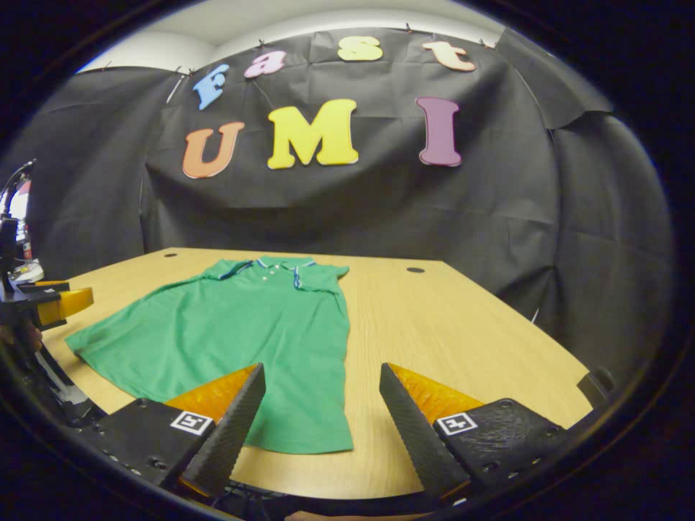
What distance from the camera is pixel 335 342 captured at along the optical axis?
279 millimetres

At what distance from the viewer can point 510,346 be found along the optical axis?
0.259 metres

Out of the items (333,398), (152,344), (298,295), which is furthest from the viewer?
(298,295)

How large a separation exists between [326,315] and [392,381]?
0.247 meters

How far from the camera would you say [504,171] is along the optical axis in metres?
0.605

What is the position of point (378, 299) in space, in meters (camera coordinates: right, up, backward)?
(0.060, -0.084, -0.438)

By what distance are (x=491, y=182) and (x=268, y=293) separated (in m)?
0.778

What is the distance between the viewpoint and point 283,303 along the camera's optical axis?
0.390 m

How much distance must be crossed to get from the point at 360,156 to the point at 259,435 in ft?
2.705

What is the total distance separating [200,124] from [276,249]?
82.4 cm

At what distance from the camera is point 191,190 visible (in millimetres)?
797

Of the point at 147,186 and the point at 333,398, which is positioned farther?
the point at 147,186

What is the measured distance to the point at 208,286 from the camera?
0.432 meters

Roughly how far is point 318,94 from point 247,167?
0.446 m

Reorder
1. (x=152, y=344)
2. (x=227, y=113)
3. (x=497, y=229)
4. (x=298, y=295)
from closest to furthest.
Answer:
(x=152, y=344) < (x=298, y=295) < (x=497, y=229) < (x=227, y=113)

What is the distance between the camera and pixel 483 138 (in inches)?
23.53

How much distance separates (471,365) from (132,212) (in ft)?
4.404

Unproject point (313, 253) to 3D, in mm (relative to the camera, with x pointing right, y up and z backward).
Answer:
(-128, 29, -860)

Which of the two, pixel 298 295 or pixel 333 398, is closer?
pixel 333 398

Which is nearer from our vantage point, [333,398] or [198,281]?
[333,398]

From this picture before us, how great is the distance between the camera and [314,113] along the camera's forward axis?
0.700 meters

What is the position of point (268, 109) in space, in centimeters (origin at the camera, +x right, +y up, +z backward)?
(-30.7, 72.2, -72.4)

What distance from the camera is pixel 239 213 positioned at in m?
0.824
